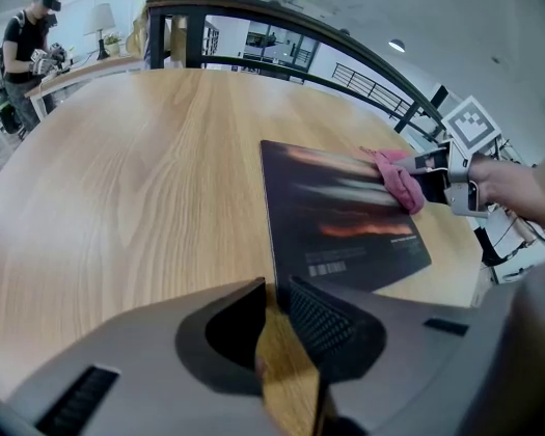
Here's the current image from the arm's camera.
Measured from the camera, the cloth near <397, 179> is 202 millimeters away.
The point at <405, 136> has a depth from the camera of 811 millimeters.
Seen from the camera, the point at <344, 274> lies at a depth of 127 millimeters.
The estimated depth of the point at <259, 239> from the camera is 125 millimeters.
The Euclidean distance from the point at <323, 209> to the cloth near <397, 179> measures 156 millimeters.
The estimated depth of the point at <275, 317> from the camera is 100 millimeters.
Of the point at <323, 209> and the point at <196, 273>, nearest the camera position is the point at <196, 273>.
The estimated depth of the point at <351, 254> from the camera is 140 millimeters.
